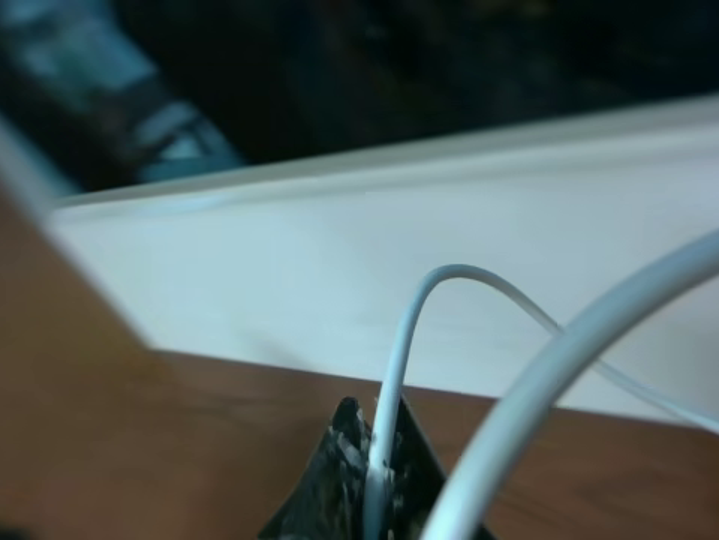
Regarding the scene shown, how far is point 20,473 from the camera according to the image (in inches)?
35.05

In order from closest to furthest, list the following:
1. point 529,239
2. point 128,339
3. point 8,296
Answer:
point 529,239
point 8,296
point 128,339

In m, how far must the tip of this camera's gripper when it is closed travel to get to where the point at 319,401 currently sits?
0.74

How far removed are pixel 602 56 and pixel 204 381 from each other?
85.1 centimetres

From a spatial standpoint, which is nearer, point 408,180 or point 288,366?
point 408,180

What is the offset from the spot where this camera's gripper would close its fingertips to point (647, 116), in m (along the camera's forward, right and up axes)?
(0.296, 0.235, 0.159)

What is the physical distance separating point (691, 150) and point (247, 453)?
70.8 cm

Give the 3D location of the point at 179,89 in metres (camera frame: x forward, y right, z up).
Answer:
(0.657, -0.245, 0.245)

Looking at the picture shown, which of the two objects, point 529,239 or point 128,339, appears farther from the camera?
point 128,339

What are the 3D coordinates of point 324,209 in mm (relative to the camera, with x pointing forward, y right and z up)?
(581, -42, 72)

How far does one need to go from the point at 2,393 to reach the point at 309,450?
0.58 metres

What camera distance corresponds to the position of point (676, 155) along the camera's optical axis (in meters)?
0.38

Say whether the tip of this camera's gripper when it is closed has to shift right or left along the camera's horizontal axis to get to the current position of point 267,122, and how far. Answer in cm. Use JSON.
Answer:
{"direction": "left", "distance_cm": 11.9}

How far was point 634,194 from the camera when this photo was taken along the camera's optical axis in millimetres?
413

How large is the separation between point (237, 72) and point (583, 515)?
654 mm

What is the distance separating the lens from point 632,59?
1.323 feet

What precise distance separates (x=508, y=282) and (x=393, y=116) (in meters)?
0.22

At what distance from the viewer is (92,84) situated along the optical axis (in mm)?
726

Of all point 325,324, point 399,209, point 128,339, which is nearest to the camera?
point 399,209

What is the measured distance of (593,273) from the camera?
0.48 meters

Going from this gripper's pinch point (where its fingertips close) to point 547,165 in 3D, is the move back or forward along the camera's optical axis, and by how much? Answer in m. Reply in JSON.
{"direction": "forward", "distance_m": 0.334}

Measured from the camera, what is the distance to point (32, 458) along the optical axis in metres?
0.91

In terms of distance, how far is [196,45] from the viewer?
597 mm

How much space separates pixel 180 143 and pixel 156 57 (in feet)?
0.41

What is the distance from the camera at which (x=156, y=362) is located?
3.505 feet

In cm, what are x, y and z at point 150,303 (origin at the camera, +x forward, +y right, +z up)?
(96.0, -41.2, -6.7)

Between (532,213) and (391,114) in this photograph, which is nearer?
(532,213)
